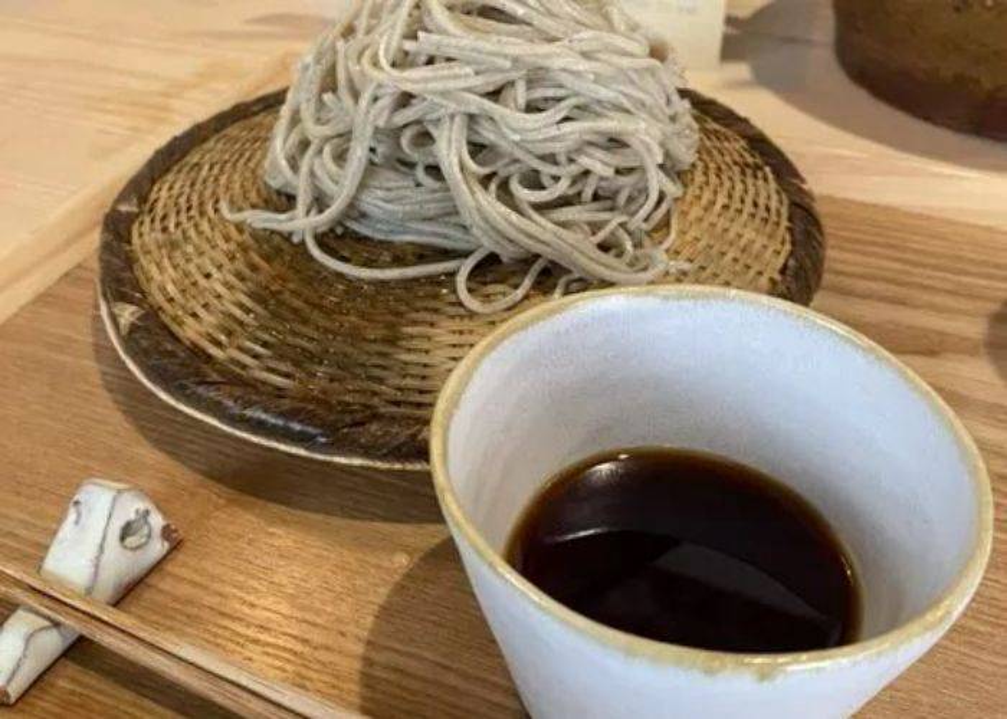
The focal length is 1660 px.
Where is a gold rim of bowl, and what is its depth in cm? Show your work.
Position in the image: (681, 652)
Endpoints: (430, 427), (983, 565)
Apparent size = √((983 - 430)² + (565 - 427)²) = 570 px
Actual size ≈ 9.6 cm
Distance from the camera = focal length × actual size / apparent size = 1660 × 9.6 / 570 = 28.0 cm
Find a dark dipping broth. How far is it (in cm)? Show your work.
Position in the image: (688, 552)
Endpoints: (524, 515), (858, 593)
Apparent size = √((858 - 524)² + (593 - 515)²) = 343 px
Actual size ≈ 7.0 cm
Distance from the camera = focal length × actual size / apparent size = 1660 × 7.0 / 343 = 33.9 cm
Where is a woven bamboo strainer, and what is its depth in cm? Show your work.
Position in the image: (371, 335)
Endpoints: (107, 324), (820, 232)
Apparent size = √((820 - 107)² + (324 - 232)²) = 719 px
Actual size ≈ 18.0 cm
Distance from the camera = focal length × actual size / apparent size = 1660 × 18.0 / 719 = 41.6 cm
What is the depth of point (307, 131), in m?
0.45
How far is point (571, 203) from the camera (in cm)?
43.3
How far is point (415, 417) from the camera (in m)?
0.38
